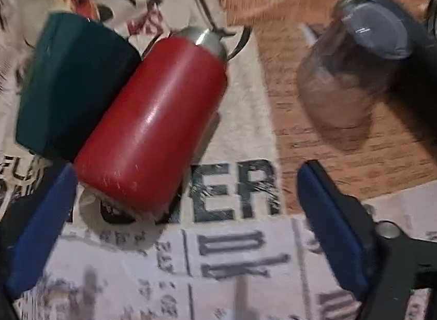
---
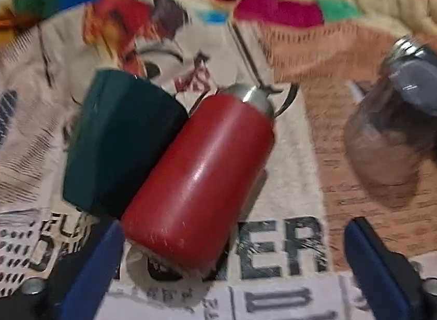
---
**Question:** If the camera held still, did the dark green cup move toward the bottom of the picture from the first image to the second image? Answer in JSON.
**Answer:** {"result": "yes"}

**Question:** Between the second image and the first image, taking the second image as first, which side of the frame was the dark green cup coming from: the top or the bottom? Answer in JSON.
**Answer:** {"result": "the bottom"}

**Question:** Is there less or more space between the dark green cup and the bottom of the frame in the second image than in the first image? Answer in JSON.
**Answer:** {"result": "less"}

